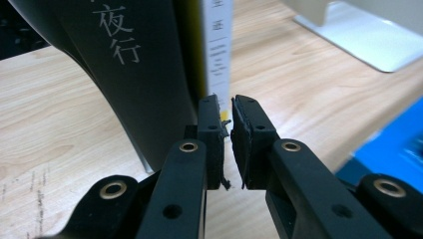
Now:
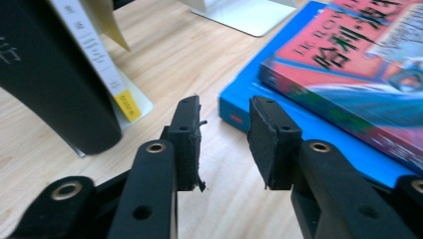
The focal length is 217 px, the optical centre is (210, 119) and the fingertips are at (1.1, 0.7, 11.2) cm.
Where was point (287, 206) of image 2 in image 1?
out of view
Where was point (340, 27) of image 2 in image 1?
out of view
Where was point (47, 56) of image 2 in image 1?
[169, 61]
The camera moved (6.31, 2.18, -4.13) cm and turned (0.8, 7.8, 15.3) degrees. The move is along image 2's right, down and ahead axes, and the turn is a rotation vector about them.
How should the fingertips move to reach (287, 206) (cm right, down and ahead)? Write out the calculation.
Same point in image 1: out of view, so can't triangulate
Depth: about 15.2 cm
Right of the camera: about 5.5 cm
Down from the camera: about 6.2 cm
From the fingertips = (right, down, depth) - fingertips = (5.5, 6.2, 15.2) - (1.1, 0.7, 11.2) = (4.4, 5.5, 4.0) cm
Between the fingers? no
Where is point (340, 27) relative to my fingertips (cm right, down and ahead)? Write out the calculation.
Same point in image 1: out of view, so can't triangulate
Depth: about 18.0 cm
Right of the camera = (x - centre x) * depth / focal length = (340 - 210) * 18.0 / 217 = 10.8 cm
Down from the camera = (y - centre y) * depth / focal length = (27 - 119) * 18.0 / 217 = -7.6 cm
From the fingertips = (right, down, depth) - fingertips = (10.8, -7.6, 18.0) - (1.1, 0.7, 11.2) = (9.7, -8.3, 6.8) cm
Between the fingers? no
